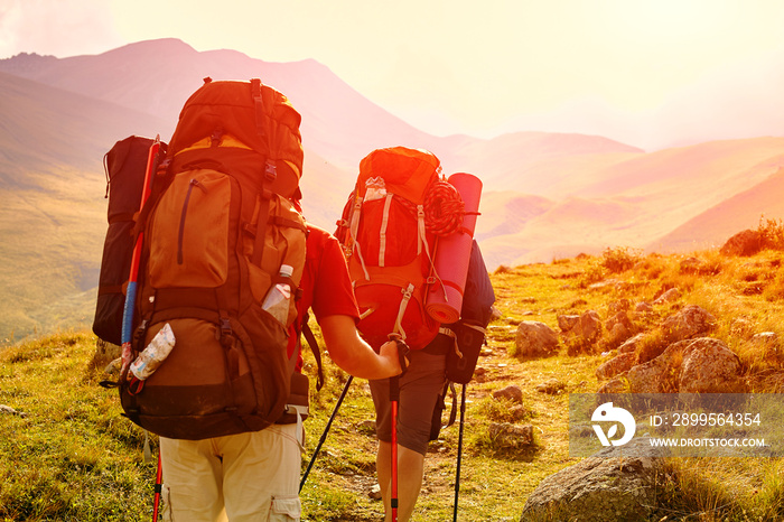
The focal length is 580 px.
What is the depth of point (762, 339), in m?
7.301
